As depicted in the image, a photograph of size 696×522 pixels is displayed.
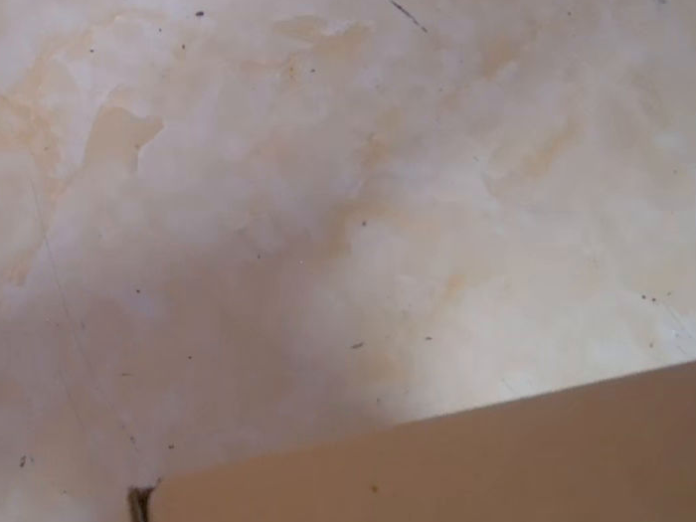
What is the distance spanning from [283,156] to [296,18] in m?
0.078

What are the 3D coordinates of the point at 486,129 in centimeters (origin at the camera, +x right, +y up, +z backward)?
(6.4, 5.8, -37.9)

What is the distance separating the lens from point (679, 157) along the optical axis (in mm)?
413

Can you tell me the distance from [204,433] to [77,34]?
19.1 cm

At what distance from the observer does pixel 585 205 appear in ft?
1.242

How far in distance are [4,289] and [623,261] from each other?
0.293m

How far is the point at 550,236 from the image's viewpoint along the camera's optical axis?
36.3 cm

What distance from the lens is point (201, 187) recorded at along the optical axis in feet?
1.016

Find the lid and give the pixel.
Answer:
(625, 519)

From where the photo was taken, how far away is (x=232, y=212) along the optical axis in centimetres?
31.0

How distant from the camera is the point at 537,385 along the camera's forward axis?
325 mm

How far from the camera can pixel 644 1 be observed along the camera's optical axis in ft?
1.497

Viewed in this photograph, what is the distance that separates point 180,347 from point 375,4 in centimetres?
21.0

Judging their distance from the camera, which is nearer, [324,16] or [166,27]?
[166,27]

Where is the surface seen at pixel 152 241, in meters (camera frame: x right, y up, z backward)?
(-0.087, 0.008, -0.291)

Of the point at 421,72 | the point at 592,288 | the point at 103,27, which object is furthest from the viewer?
the point at 421,72

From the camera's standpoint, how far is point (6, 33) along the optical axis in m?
0.310

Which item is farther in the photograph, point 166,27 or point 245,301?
point 166,27
